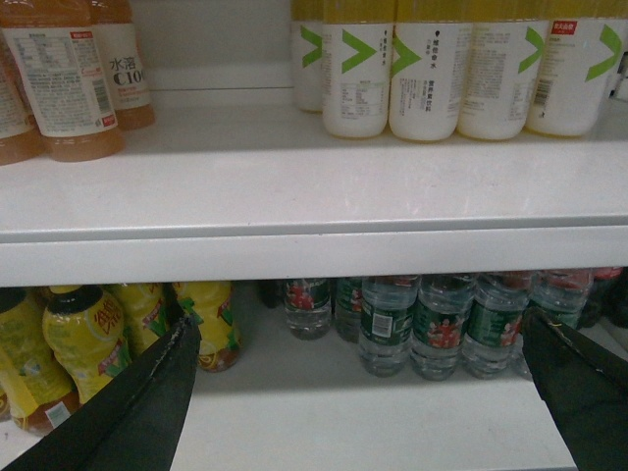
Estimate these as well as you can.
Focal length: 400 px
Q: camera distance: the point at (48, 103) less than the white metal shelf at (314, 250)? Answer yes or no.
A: no
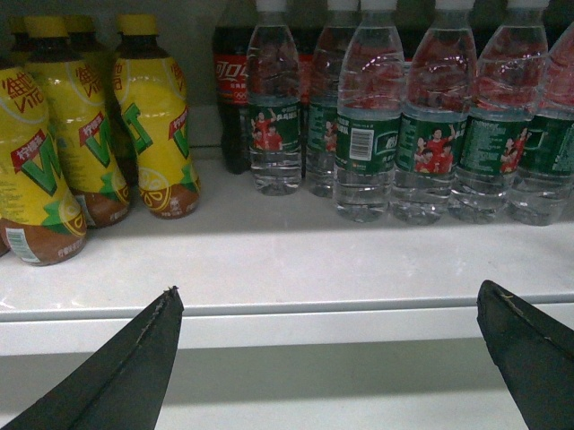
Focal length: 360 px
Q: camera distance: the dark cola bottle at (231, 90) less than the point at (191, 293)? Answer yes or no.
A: no
